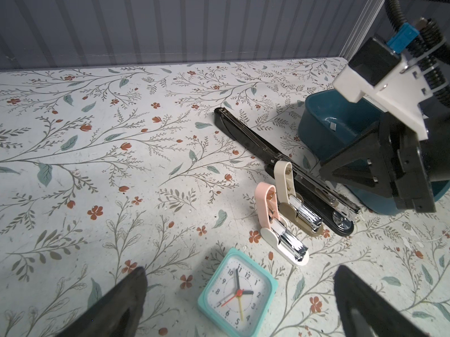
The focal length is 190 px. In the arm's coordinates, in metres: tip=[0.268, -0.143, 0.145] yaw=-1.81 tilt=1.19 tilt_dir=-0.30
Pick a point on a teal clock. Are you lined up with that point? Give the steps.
Teal clock: at (237, 295)
Going straight down, the gripper lands at: (220, 309)
Offset right in the picture ≈ 0.015 m
Offset up in the picture ≈ 0.011 m
Picture right, in the arm's axes = (cos(yaw), sin(yaw)) = (cos(-1.81), sin(-1.81)) = (-0.237, -0.972)
Picture up, in the arm's axes = (-sin(yaw), cos(yaw)) = (0.972, -0.237)
Move = offset right · picture right + offset up · picture up = 0.015 · (-0.237, -0.972) + 0.011 · (0.972, -0.237) = (0.007, -0.017) m
New position = tip + move = (0.268, -0.143) + (0.007, -0.017) = (0.275, -0.160) m
Length of the move = √(0.007² + (-0.017)²) = 0.018 m
Lined up (within 0.02 m)? 0.018 < 0.02, so yes
